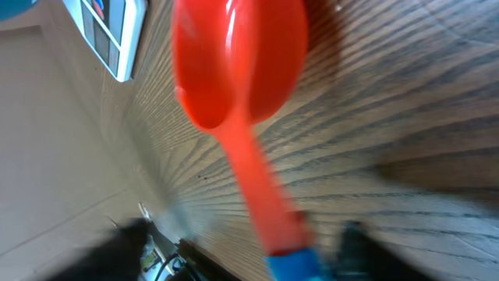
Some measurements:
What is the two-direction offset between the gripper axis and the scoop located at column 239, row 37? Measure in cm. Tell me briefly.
The gripper should go 0.2cm left and 6.7cm up.
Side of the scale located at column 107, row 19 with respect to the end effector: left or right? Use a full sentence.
To grasp the scale located at column 107, row 19, the jaws have to slide left.
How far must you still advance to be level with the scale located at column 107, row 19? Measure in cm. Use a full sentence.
The axial distance from the jaws to the scale located at column 107, row 19 is 15.9cm.
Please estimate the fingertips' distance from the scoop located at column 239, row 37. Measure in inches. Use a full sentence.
Measured at the fingertips, my distance to the scoop located at column 239, row 37 is 2.7in.
